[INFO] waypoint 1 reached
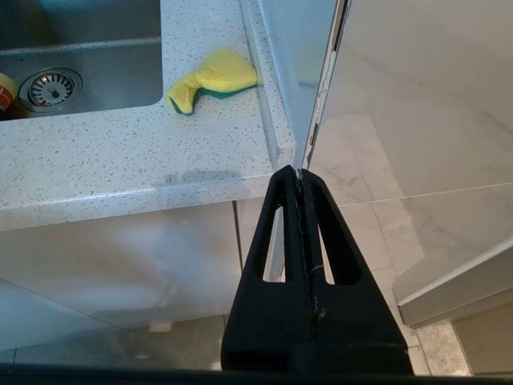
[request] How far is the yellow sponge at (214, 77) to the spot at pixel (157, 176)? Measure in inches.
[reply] 4.7 inches
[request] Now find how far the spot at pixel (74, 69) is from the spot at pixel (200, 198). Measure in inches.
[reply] 21.1 inches
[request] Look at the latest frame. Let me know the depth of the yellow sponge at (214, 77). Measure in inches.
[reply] 14.0 inches
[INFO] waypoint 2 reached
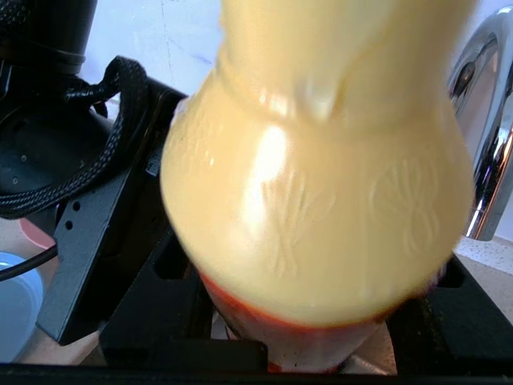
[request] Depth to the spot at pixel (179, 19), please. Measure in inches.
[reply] 21.1 inches
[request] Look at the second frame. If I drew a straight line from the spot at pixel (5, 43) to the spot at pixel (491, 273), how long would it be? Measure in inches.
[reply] 21.7 inches
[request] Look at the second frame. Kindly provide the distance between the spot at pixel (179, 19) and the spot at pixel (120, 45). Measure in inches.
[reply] 6.6 inches
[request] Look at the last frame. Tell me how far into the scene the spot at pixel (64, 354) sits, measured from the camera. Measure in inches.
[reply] 15.3 inches
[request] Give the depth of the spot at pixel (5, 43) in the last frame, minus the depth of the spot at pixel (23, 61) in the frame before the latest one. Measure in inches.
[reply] -21.5 inches
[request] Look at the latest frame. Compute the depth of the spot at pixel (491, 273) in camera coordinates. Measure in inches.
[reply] 17.8 inches
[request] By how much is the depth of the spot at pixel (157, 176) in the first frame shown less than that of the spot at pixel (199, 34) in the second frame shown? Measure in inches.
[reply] 8.3 inches
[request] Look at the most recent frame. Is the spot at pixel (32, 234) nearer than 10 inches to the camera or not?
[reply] no
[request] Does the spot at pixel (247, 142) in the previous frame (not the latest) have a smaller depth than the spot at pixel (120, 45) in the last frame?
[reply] yes
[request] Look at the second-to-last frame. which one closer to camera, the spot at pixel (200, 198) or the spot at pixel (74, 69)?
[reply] the spot at pixel (200, 198)
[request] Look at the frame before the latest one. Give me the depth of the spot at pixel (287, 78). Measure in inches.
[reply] 11.6 inches
